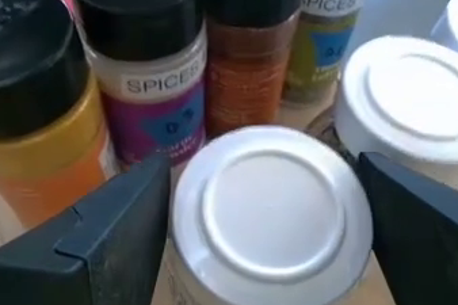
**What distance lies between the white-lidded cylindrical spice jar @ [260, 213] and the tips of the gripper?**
About 20 millimetres.

